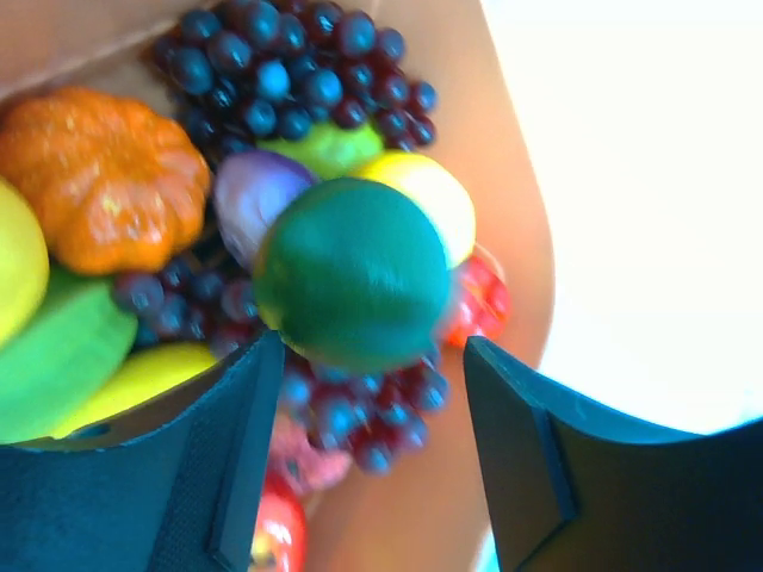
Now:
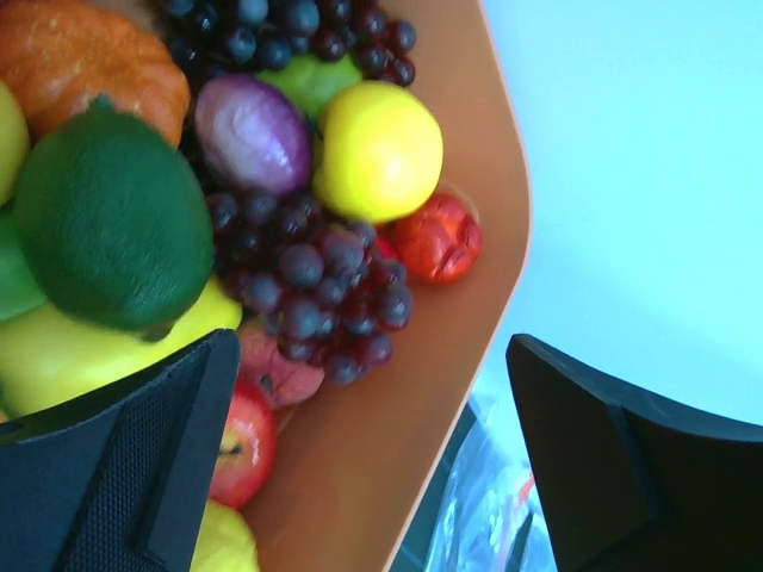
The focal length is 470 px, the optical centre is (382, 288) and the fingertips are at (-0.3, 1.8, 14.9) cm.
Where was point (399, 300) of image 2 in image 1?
[435, 388]
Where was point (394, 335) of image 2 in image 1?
[429, 422]
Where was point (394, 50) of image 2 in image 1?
[413, 113]
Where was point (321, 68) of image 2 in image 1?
[340, 135]
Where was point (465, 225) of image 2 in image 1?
[492, 288]
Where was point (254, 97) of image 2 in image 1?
[274, 174]
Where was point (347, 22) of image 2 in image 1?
[368, 89]
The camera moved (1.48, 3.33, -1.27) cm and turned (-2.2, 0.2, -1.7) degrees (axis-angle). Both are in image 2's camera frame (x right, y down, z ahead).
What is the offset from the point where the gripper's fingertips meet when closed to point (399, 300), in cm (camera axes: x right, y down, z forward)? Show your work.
Match in image 1: (435, 388)
Lens distortion: small
Without the rotation = (435, 388) rotated by (2.2, -0.2, 1.7) degrees = (430, 371)
Disparity in y = 371 - 300 = 71 px
Pixels from centre = 371 - 288 = 83 px
Depth = (focal length * move down - pixels from centre * move ahead) / disparity = (470 * 3.33 - 83 * (-1.27)) / 71 = (1565.1 - (-105.41)) / 71 = 1670.51 / 71 = 23.5 cm
Right of the camera = (x - centre x) * depth / focal length = (399 - 382) * 23.5 / 470 = 0.8 cm
Down from the camera = (y - centre y) * depth / focal length = (300 - 288) * 23.5 / 470 = 0.6 cm
From the fingertips = (right, down, depth) - fingertips = (0.8, 0.6, 23.5) - (-0.3, 1.8, 14.9) = (1.1, -1.2, 8.6) cm
Between the fingers? no
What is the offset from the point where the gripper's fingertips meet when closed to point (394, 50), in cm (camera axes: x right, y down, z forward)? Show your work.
Match in image 1: (413, 113)
Lens distortion: small
Without the rotation = (413, 113) rotated by (2.2, -0.2, 1.7) degrees = (417, 93)
Disparity in y = 93 - 50 = 43 px
Pixels from centre = 93 - 288 = -195 px
Depth = (focal length * move down - pixels from centre * move ahead) / disparity = (470 * 3.33 - (-195) * (-1.27)) / 43 = (1565.1 - 247.65) / 43 = 1317.45 / 43 = 30.6 cm
Right of the camera: about 0.7 cm
Down from the camera: about -15.6 cm
From the fingertips = (right, down, depth) - fingertips = (0.7, -15.6, 30.6) - (-0.3, 1.8, 14.9) = (1.0, -17.4, 15.7) cm
Between the fingers? no
